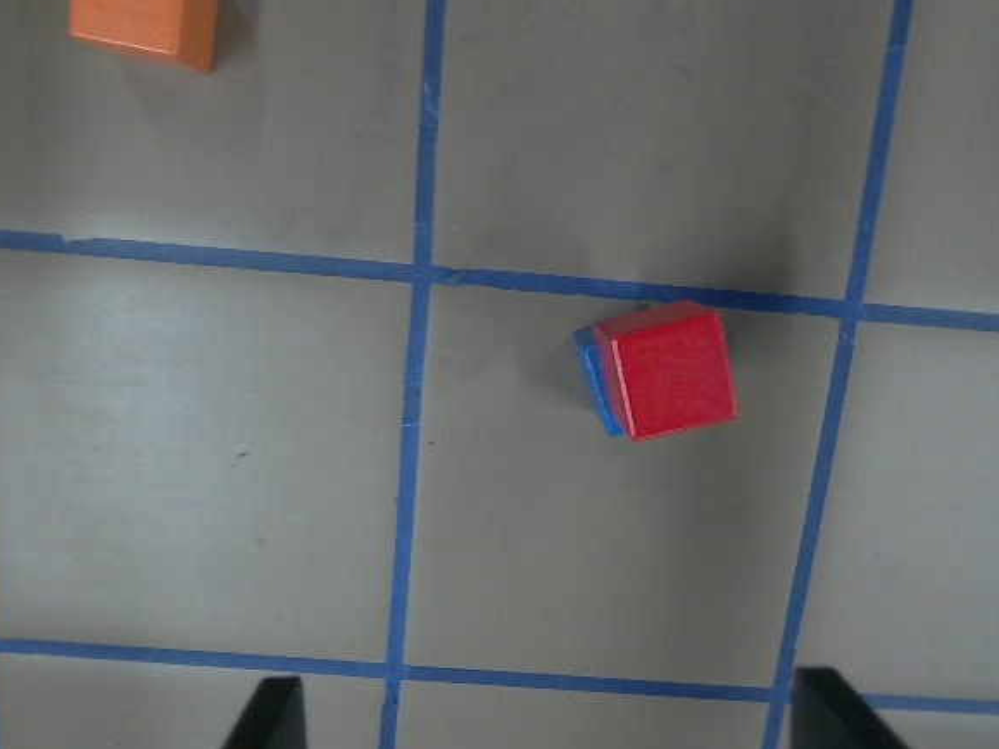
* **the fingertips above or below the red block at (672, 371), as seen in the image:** below
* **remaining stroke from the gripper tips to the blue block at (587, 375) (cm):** 25.4
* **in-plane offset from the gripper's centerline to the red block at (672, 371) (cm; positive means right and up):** [7.1, 4.8]
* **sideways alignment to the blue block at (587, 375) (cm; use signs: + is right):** 4.0
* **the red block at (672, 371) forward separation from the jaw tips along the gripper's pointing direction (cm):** 20.1
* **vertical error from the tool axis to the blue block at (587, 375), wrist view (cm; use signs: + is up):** 4.3
